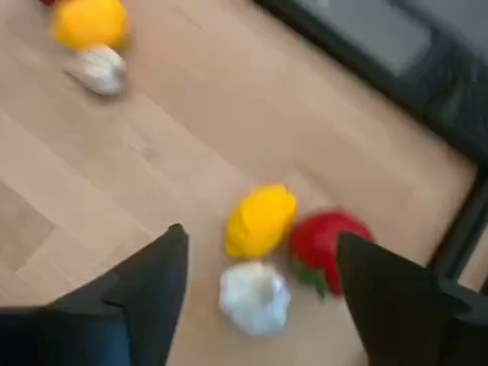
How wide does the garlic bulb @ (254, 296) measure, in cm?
5.5 centimetres
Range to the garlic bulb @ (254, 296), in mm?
239 millimetres
